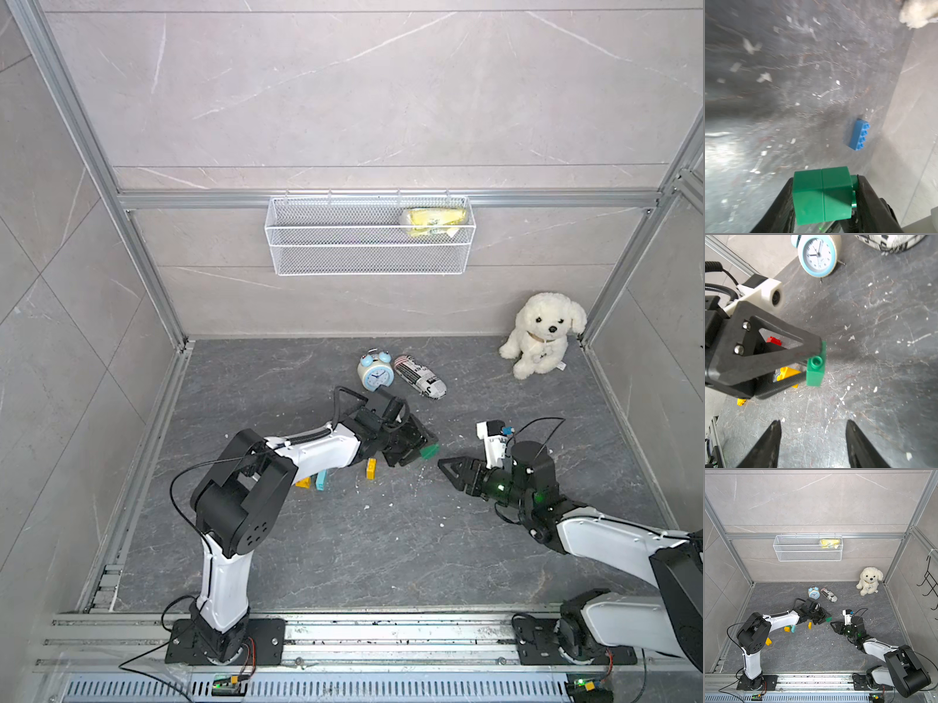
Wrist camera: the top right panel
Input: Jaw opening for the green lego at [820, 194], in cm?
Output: approximately 3.6 cm
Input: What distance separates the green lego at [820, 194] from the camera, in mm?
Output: approximately 75 mm
